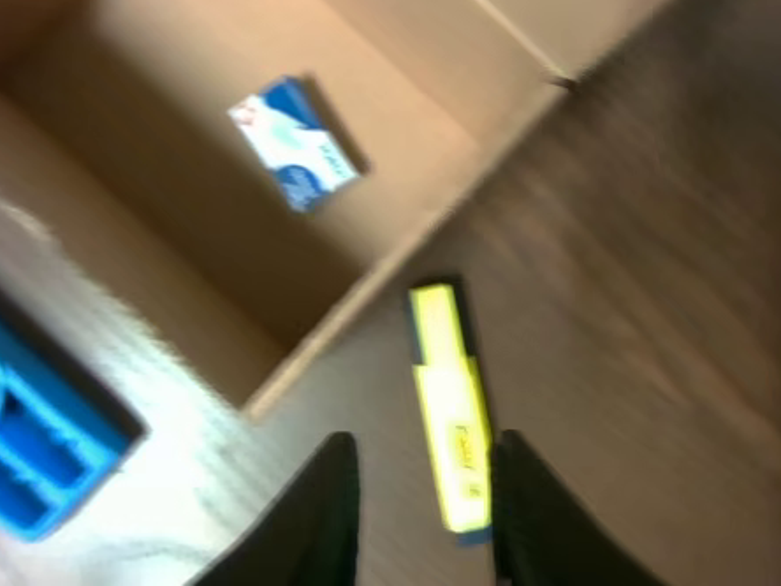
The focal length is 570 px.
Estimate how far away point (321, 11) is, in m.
0.258
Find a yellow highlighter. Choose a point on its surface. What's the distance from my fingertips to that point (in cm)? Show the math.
Where the fingertips would meet: at (421, 476), depth ≈ 9.5 cm
Yellow highlighter: at (449, 382), depth ≈ 25.0 cm
Forward = object depth − fingertip depth = 25.0 − 9.5 = 15.5 cm
Right of the fingertips ≈ 1.2 cm
Down from the fingertips ≈ 1.6 cm
Total distance = √(forward² + right² + down²) = √(15.5² + 1.2² + 1.6²) = 15.6 cm
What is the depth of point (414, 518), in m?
0.262
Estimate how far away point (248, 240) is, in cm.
25.6
